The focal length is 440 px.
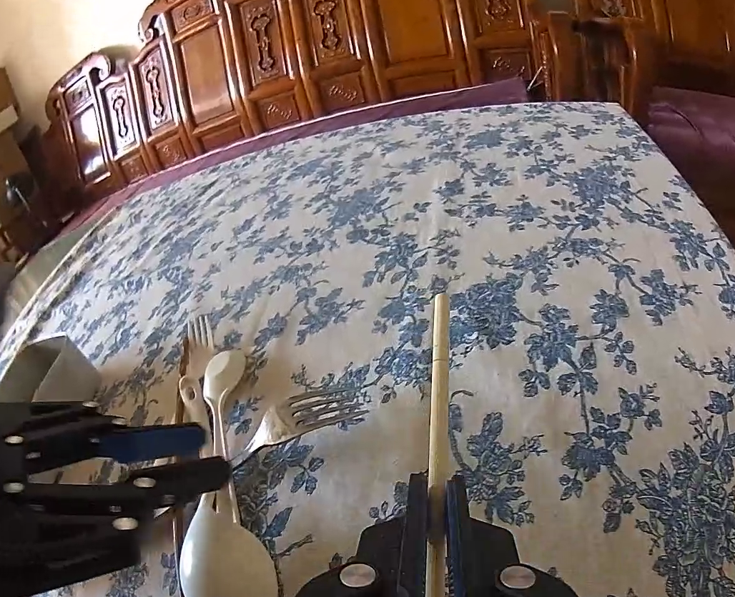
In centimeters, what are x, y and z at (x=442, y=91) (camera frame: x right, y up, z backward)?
(19.3, 61.2, -117.2)

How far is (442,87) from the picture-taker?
1167mm

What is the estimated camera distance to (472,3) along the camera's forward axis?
1.02 metres

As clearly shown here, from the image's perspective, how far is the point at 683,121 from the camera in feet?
2.12

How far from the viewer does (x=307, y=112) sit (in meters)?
1.32

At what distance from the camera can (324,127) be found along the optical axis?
114.6cm

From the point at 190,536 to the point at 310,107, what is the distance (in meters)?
1.34

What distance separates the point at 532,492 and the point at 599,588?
0.05 meters

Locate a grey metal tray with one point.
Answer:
[53,364]

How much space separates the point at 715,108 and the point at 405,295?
97.0cm

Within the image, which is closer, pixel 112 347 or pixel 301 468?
pixel 301 468

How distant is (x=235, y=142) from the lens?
1.39 meters

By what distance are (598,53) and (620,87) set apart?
0.09 metres

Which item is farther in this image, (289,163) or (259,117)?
(259,117)

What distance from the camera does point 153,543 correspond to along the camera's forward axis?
210mm

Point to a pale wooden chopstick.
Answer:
(437, 400)

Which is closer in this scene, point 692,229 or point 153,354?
point 692,229

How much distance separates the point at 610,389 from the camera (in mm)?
199

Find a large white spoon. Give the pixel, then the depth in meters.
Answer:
[224, 565], 0.167 meters

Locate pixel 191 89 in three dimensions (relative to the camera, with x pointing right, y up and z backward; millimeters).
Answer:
(-649, 773, -1376)
